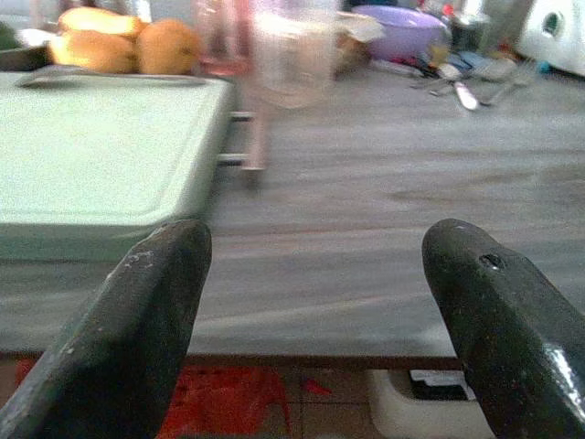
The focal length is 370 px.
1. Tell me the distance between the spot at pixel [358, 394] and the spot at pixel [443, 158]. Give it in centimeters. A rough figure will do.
72 centimeters
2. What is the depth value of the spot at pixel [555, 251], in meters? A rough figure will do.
0.21 meters
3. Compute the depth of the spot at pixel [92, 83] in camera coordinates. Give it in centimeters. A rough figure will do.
37 centimeters
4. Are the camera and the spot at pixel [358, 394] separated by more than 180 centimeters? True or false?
false
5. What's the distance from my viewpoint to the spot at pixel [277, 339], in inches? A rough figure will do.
6 inches
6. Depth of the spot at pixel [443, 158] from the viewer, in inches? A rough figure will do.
12 inches
